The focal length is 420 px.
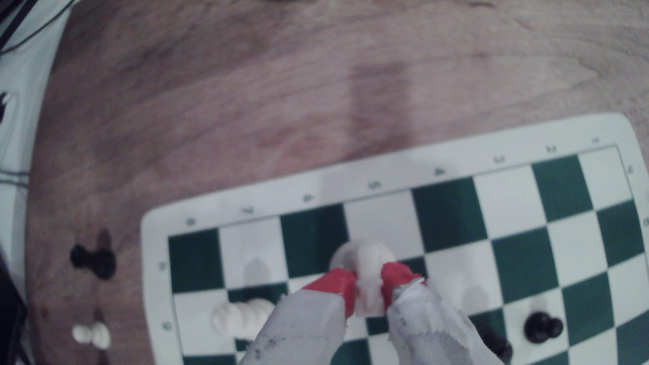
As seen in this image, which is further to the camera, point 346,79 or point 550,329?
point 346,79

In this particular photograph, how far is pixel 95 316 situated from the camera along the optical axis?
0.228 meters

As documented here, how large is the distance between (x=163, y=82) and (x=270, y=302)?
18.1cm

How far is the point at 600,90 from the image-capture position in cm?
23.4

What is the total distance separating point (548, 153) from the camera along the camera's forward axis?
0.225m

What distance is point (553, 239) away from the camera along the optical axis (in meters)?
0.209

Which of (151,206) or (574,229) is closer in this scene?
(574,229)

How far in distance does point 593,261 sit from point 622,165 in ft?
0.233

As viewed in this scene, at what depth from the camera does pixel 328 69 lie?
0.261m

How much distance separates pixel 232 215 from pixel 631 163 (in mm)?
264

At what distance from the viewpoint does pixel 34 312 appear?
234 millimetres

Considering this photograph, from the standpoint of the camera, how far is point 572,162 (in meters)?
0.221

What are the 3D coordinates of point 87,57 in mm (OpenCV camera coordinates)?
(-242, -129, 305)

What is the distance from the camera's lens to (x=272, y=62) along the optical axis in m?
0.268

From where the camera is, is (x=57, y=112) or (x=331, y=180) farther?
(x=57, y=112)

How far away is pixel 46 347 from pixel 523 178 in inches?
14.53

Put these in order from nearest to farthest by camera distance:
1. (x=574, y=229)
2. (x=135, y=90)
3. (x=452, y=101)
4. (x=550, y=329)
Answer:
(x=550, y=329) < (x=574, y=229) < (x=452, y=101) < (x=135, y=90)

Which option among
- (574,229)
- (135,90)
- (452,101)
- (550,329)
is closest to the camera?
(550,329)

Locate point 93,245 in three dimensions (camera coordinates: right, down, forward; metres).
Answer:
(-0.176, 0.039, 0.244)

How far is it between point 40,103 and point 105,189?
0.168 m

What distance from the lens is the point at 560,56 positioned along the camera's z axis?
24.5 centimetres

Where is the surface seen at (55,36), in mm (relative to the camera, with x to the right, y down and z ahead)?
(-335, -183, 335)

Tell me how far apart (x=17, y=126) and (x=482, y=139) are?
437mm
